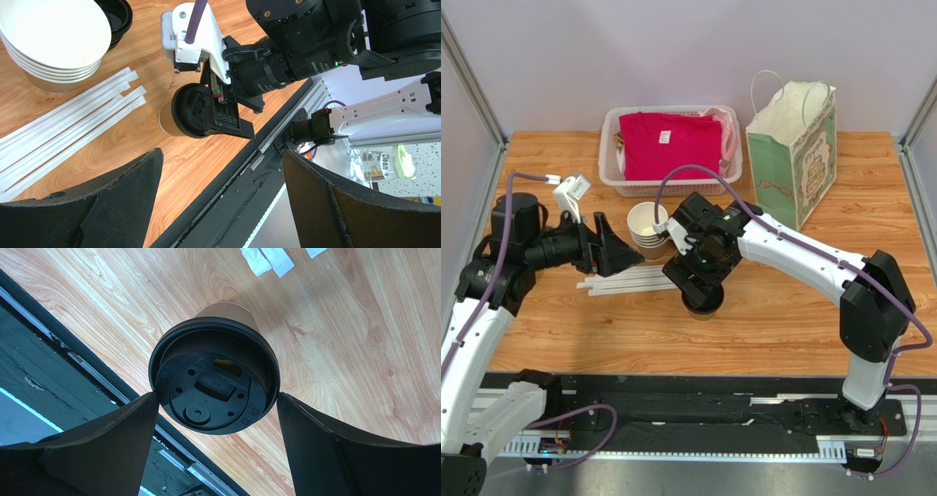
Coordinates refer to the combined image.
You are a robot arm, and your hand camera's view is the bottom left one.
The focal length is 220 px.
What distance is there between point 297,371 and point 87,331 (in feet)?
0.778

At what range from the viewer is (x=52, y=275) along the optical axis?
218 millimetres

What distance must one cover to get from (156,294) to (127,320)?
1.81 inches

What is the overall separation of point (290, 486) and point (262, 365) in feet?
1.018

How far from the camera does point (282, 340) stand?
225mm

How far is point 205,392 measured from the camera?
13.7 cm

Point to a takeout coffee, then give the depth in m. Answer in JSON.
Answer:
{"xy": [215, 384], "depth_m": 0.136}

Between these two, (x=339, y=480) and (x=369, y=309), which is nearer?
(x=339, y=480)

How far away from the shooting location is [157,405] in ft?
0.484

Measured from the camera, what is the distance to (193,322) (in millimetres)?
130

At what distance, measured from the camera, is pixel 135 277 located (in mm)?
209

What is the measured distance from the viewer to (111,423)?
92 mm

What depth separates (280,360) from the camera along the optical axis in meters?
0.237

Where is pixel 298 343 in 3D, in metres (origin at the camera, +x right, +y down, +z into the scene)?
(0.082, -0.028, 0.225)

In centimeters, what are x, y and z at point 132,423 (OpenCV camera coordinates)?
(-4.1, 2.6, 10.8)

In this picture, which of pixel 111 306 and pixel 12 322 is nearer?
pixel 111 306

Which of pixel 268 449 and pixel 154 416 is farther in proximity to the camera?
pixel 268 449

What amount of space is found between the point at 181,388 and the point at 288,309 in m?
0.132
